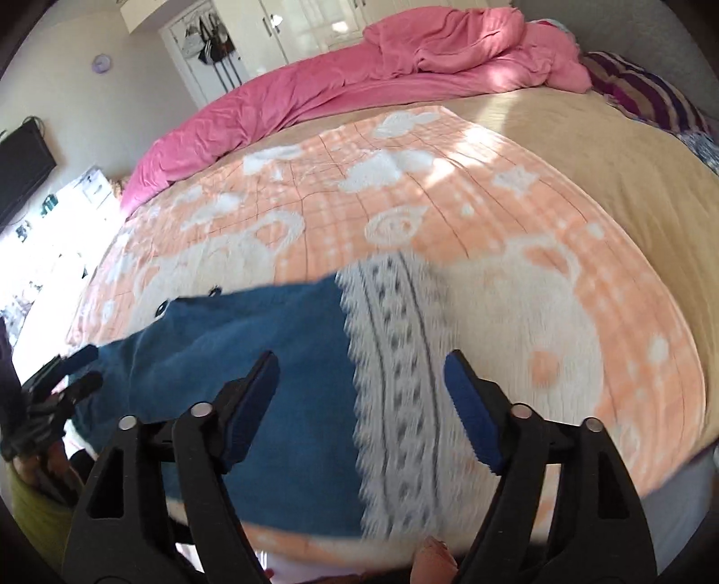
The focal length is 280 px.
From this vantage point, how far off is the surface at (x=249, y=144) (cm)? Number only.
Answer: 73.9
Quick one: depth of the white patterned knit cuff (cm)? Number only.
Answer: 17.1
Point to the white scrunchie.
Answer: not in the image
